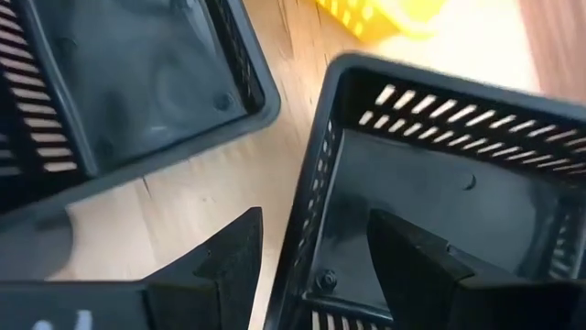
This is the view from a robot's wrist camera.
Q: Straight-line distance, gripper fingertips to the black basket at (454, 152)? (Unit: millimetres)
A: 73 millimetres
